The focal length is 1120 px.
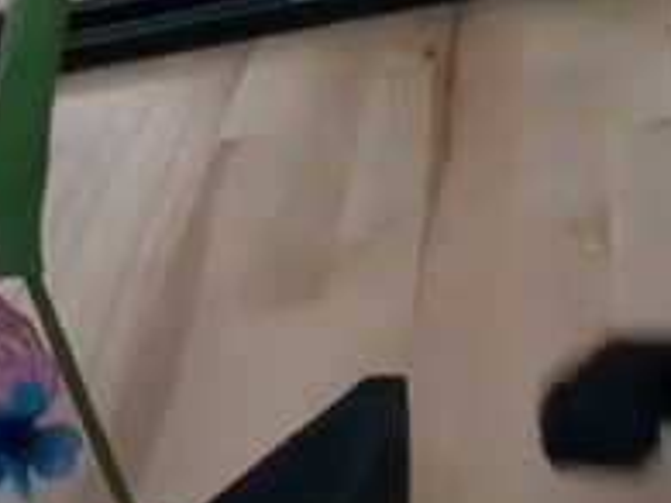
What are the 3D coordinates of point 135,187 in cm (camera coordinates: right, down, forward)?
(-11.6, -3.8, 68.3)

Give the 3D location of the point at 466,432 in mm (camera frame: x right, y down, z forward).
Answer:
(55, 75, 460)

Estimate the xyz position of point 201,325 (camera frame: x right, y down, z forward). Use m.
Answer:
(-0.064, 0.036, 0.565)

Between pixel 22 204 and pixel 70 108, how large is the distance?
0.520 meters

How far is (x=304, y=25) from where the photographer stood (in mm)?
768

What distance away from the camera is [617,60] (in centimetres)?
62.7

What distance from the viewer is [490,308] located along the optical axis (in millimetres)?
510

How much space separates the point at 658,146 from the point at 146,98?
0.358 metres

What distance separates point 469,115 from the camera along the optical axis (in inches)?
24.91

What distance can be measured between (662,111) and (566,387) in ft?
0.933

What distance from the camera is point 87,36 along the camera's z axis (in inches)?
32.51

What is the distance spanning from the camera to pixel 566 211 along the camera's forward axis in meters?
0.544

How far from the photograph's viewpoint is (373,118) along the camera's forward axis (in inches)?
26.00

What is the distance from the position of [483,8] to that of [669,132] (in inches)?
7.76

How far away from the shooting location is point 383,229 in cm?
57.7

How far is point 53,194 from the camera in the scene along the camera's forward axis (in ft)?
2.315
